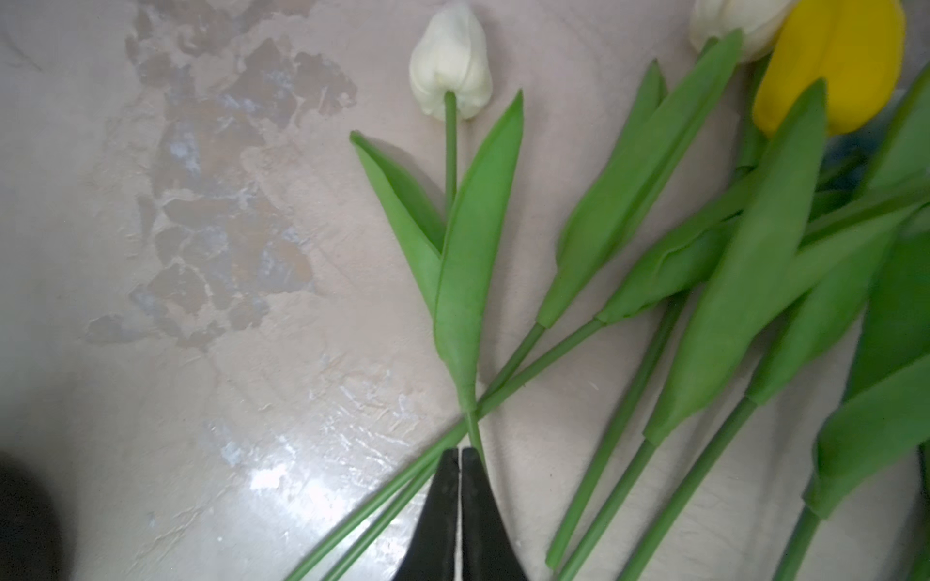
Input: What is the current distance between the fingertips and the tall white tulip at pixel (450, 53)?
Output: About 5.4 inches from the tall white tulip at pixel (450, 53).
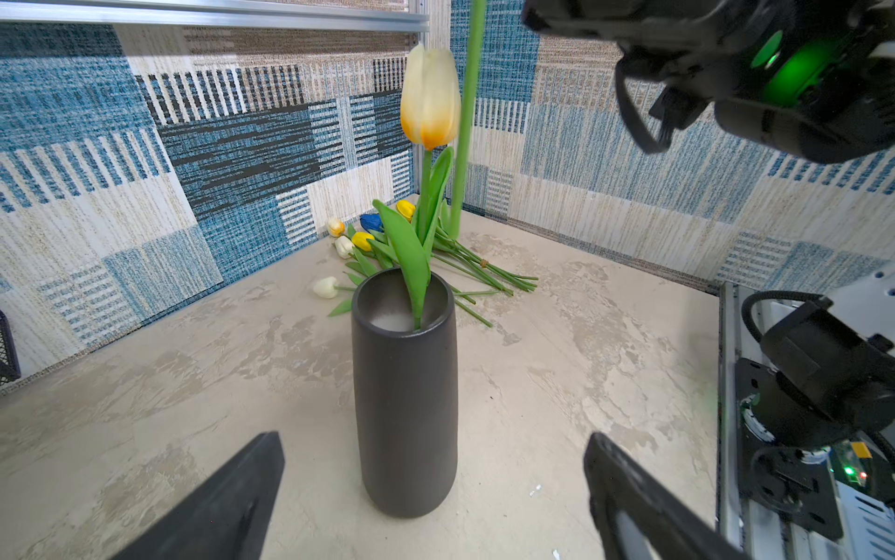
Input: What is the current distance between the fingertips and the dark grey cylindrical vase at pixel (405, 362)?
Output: About 4.0 inches from the dark grey cylindrical vase.
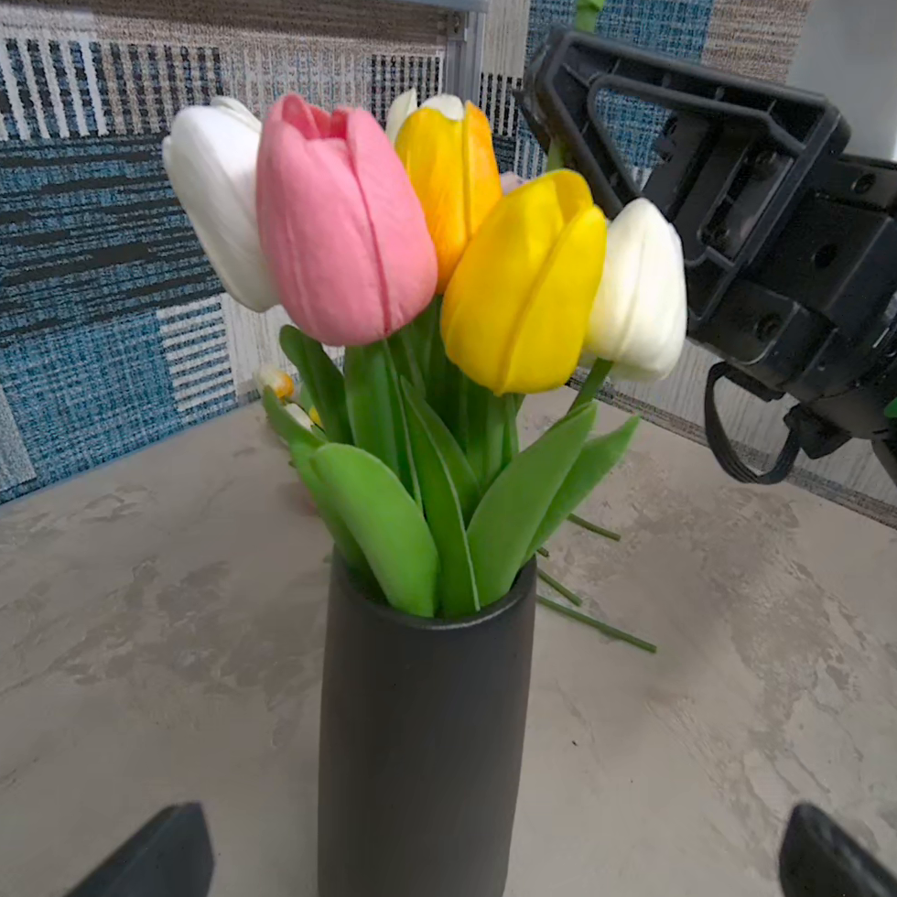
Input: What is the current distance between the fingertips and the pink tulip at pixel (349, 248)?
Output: About 4.0 inches from the pink tulip at pixel (349, 248).
